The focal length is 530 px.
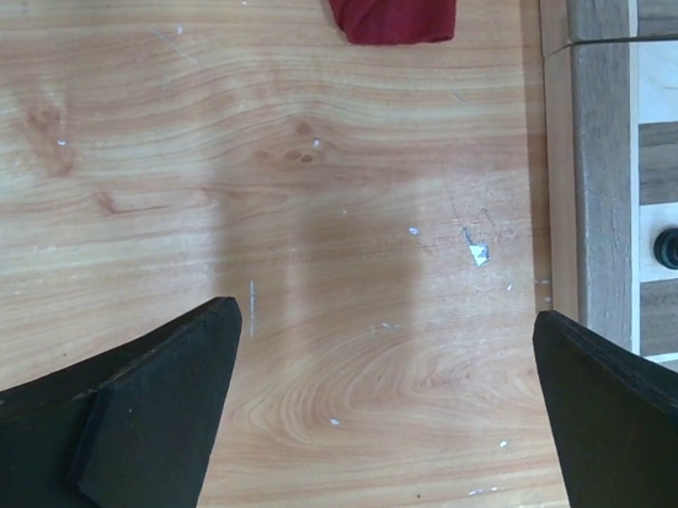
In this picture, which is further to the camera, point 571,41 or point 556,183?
point 556,183

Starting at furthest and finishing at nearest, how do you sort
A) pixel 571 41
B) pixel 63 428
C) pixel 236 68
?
pixel 236 68 > pixel 571 41 > pixel 63 428

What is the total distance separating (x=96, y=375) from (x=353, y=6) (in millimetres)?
149

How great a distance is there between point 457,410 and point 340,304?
0.226 ft

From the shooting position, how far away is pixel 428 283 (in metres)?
0.22

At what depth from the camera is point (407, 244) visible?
0.21 meters

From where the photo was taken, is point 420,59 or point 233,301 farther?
point 420,59

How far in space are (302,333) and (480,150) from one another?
10.3 cm

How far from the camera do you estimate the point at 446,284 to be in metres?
0.22

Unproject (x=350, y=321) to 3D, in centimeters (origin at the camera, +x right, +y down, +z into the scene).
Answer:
(0.5, 2.7, 21.7)

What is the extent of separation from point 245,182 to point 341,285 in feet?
0.18

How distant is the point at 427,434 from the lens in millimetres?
225

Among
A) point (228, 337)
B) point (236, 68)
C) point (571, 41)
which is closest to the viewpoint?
point (228, 337)

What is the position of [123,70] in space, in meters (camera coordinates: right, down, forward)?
(-0.078, -0.067, 0.199)

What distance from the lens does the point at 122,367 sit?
0.10 m

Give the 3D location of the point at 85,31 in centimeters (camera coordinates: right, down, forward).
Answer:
(-9.0, -8.0, 19.7)

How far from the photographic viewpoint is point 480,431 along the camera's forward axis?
226 mm

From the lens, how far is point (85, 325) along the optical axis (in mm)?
212

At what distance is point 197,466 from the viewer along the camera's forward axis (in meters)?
0.12

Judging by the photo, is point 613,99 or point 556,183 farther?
point 556,183

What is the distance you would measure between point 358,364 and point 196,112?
0.383ft

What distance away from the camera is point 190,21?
19.8 centimetres

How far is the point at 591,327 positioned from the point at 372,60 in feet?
0.43
